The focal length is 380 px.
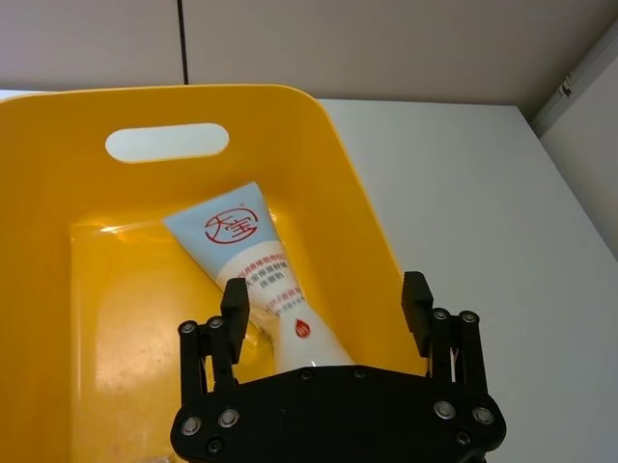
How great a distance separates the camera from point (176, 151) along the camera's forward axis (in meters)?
0.348

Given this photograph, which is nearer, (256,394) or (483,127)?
(256,394)

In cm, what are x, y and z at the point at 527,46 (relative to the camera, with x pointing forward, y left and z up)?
(43.3, -25.1, 21.3)

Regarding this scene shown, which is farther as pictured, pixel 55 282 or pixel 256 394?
pixel 55 282

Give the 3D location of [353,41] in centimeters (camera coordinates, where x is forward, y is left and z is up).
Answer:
(39.3, -4.5, 19.7)

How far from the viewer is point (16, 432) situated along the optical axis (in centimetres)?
18.2

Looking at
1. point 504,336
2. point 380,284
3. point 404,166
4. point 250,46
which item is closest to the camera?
point 380,284

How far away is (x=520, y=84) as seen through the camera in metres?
0.488

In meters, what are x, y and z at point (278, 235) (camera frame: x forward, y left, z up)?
(0.305, 0.026, -0.004)

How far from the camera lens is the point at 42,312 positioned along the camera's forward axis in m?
0.229

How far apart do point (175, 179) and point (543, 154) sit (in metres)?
0.453

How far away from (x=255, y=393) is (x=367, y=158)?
0.329 metres

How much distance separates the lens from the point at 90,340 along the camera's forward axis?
0.258 meters

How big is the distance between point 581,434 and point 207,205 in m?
0.358

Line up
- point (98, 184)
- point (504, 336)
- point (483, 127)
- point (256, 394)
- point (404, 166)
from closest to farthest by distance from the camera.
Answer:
point (256, 394) < point (98, 184) < point (504, 336) < point (404, 166) < point (483, 127)

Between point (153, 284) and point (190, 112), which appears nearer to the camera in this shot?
point (190, 112)

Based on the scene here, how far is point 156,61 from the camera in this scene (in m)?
0.374

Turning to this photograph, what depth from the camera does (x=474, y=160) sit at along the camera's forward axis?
45.1 centimetres

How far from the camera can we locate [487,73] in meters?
0.464

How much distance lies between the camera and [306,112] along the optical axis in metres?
0.260

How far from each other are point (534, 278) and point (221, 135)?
0.344 m

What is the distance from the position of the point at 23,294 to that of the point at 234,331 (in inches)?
5.72

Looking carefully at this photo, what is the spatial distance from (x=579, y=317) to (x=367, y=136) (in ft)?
0.929
